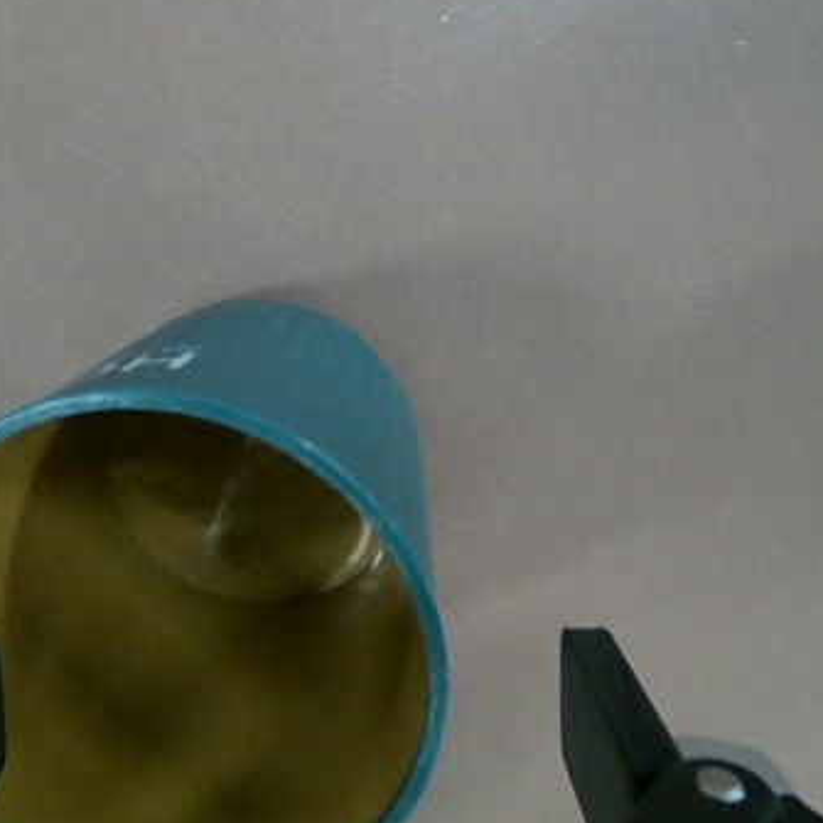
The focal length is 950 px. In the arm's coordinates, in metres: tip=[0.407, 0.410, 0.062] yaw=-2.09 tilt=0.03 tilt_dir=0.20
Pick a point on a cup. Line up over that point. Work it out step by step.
Cup: at (170, 622)
Going straight down, the gripper lands at: (301, 536)
Error right in the image ≈ -0.027 m
Error up in the image ≈ -0.012 m
Image right, in the arm's axes = (cos(yaw), sin(yaw)) = (cos(-2.09), sin(-2.09)) = (-0.496, -0.868)
Image up, in the arm's axes = (-sin(yaw), cos(yaw)) = (0.868, -0.496)
Move = error right × image right + error up × image up = -0.027 × (-0.496, -0.868) + (-0.012) × (0.868, -0.496) = (0.003, 0.029) m
New position = tip + move = (0.407, 0.410) + (0.003, 0.029) = (0.410, 0.439) m
Distance to move = √(0.003² + 0.029²) = 0.029 m
Lined up to begin with (within 0.02 m)? 0.029 ≥ 0.02, so no
